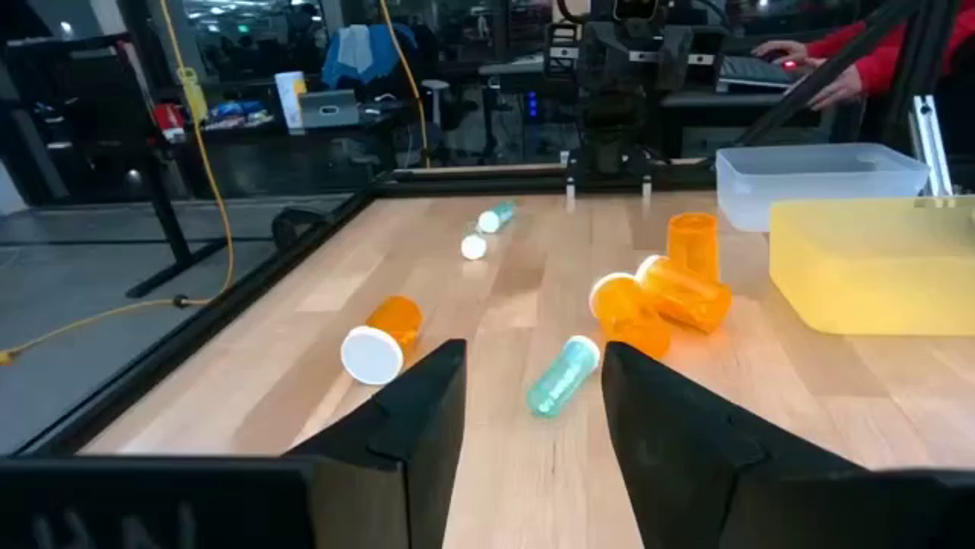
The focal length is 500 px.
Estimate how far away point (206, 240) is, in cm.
295.9
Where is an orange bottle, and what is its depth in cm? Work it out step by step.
Location: (689, 298)
Endpoints: (637, 273), (725, 315)
Apparent size = √((725 − 637)² + (315 − 273)²) = 98 px
Real size ≈ 7.5 cm
Distance from the camera = focal length × real size ÷ apparent size = 500 × 7.5 ÷ 98 = 38.3 cm
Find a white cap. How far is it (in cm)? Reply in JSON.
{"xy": [370, 351], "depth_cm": 35.4}
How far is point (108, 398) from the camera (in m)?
0.35
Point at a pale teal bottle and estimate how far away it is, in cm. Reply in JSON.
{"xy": [576, 360], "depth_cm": 33.6}
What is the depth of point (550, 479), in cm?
27.6
